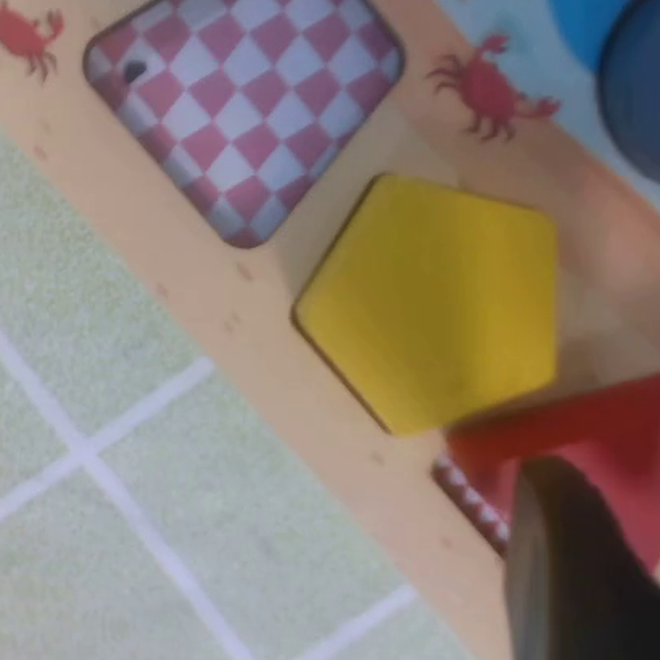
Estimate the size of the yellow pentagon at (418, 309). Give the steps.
Real size ~ 3.6 cm
Endpoints: (312, 281), (555, 346)
Size in pixels = sqrt((555 - 312)**2 + (346 - 281)**2) = 252 px
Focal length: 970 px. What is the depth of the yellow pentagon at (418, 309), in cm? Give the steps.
Distance = focal length * real size / size in pixels = 970 * 3.6 / 252 = 13.9 cm
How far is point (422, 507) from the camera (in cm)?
14.5
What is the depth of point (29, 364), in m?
0.140
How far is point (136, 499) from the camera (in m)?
0.144
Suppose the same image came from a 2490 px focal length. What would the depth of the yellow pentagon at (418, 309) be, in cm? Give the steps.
Distance = focal length * real size / size in pixels = 2490 * 3.6 / 252 = 35.6 cm
